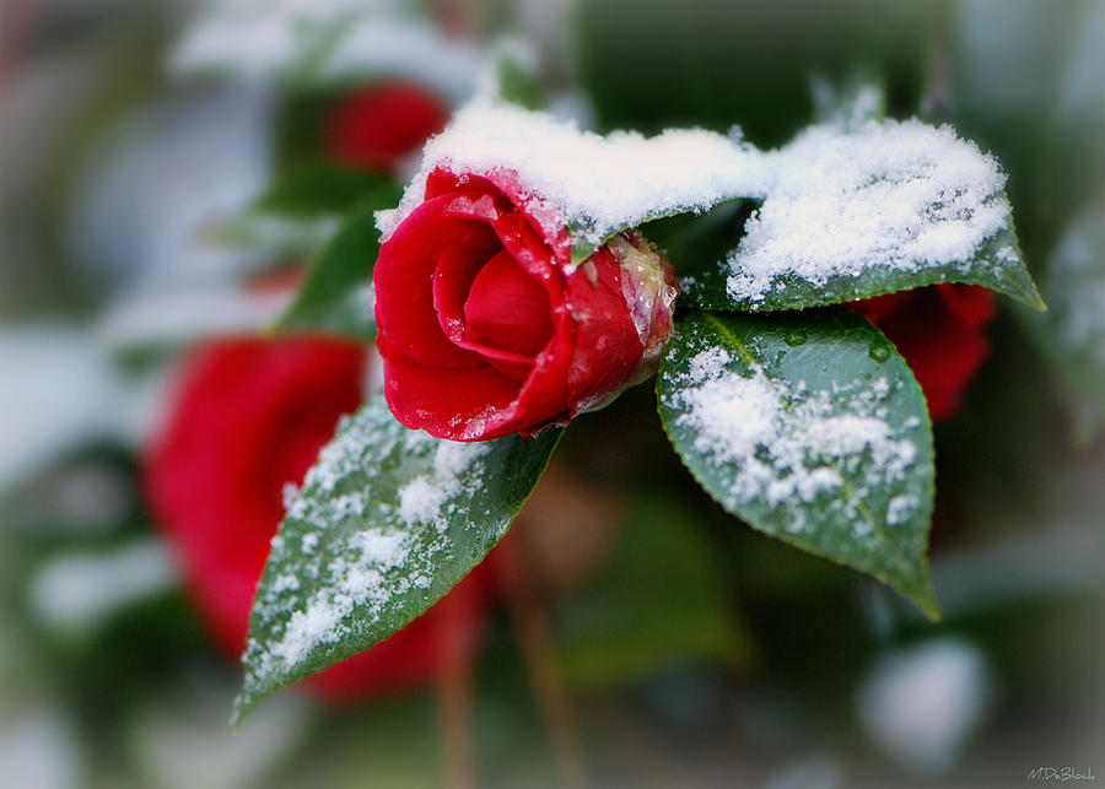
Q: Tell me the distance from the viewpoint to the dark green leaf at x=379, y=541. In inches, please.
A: From the lens, the dark green leaf at x=379, y=541 is about 9.8 inches away.
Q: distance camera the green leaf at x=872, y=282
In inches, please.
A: Along the camera's viewing axis, the green leaf at x=872, y=282 is 9.1 inches out.
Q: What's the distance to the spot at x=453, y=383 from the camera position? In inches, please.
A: The estimated depth of the spot at x=453, y=383 from the camera is 9.2 inches.
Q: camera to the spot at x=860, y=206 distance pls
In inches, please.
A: The spot at x=860, y=206 lies at roughly 9.6 inches from the camera.
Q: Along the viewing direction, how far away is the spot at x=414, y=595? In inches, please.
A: The range from the camera to the spot at x=414, y=595 is 9.4 inches.
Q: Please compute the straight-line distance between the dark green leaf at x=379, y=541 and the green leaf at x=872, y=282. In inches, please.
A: A string stretched from the dark green leaf at x=379, y=541 to the green leaf at x=872, y=282 would measure 3.5 inches.
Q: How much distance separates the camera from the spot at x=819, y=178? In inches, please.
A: The spot at x=819, y=178 is at a depth of 10.0 inches.
